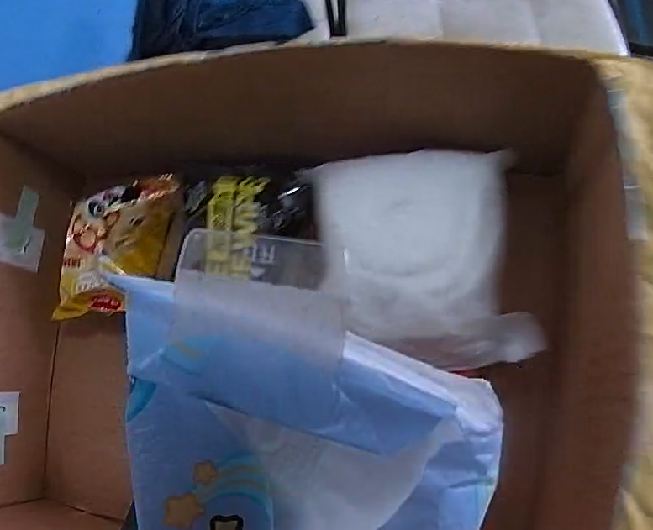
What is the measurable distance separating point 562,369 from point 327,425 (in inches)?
7.85

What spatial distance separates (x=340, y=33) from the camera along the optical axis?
71.9 centimetres

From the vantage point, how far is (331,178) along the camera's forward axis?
24.5cm

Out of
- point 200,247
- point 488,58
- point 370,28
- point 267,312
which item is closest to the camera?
point 267,312

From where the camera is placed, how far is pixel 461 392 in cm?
6.7

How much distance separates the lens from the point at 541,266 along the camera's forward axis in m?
0.26

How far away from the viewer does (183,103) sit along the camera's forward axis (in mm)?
249

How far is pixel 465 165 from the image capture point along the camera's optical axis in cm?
22.9

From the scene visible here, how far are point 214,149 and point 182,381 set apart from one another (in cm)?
23.9

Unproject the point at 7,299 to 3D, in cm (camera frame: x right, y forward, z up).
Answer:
(-19.5, 27.5, -1.4)

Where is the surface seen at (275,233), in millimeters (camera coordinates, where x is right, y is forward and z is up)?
(-27, 273, 17)

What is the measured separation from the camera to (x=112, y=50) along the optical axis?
66.3 cm

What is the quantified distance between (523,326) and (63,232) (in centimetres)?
28.9

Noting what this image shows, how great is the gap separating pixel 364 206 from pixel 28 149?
0.22 m

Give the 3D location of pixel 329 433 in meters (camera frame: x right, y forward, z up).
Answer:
(0.001, 0.066, -0.022)

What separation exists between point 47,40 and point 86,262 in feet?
1.61

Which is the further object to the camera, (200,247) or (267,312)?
(200,247)

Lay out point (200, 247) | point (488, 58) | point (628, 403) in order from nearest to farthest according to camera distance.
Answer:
point (628, 403) → point (488, 58) → point (200, 247)

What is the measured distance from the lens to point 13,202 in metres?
0.28

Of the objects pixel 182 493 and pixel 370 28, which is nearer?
pixel 182 493

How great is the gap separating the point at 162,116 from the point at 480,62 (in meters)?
0.16

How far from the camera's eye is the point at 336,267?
8.98 inches

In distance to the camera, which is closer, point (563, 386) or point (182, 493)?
point (182, 493)
